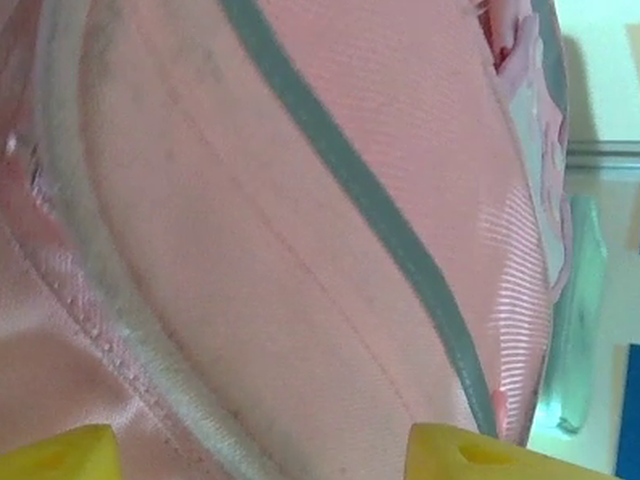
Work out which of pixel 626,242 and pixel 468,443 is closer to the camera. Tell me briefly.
Pixel 468,443, I think.
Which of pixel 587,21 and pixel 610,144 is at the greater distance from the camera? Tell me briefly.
It's pixel 610,144.
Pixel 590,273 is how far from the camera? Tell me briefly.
71.3 centimetres.
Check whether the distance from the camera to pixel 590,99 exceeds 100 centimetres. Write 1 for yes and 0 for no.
0
